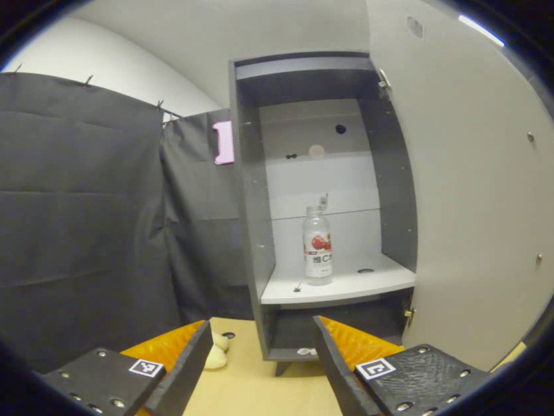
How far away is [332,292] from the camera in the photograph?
42.6cm

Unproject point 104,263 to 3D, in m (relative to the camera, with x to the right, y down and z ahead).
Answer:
(-0.799, 0.294, 0.719)

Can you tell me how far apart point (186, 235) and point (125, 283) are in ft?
1.527

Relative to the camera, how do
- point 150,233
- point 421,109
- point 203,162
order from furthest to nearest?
point 203,162
point 150,233
point 421,109

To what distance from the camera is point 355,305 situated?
2.127 ft

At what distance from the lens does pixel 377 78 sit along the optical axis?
423 millimetres

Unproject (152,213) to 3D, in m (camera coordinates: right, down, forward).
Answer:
(-0.695, 0.034, 1.051)

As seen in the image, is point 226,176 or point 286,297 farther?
point 226,176

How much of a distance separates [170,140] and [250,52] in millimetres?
1644

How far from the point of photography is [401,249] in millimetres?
503

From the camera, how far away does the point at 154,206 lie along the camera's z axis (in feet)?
3.532

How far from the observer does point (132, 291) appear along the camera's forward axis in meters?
0.823

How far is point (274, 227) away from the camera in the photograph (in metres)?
0.720

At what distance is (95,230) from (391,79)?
1234 mm

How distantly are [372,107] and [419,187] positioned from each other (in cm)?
33.5

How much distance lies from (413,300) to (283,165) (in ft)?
1.980

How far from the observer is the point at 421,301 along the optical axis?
347mm

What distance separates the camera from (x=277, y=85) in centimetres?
52.7

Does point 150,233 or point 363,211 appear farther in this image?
point 150,233

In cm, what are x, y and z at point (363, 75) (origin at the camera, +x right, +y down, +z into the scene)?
(25.2, -41.7, 45.1)

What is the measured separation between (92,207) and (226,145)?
0.873 meters

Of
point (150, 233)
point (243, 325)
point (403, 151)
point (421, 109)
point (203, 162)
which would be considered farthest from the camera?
point (203, 162)

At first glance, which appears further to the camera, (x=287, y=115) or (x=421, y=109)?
(x=287, y=115)
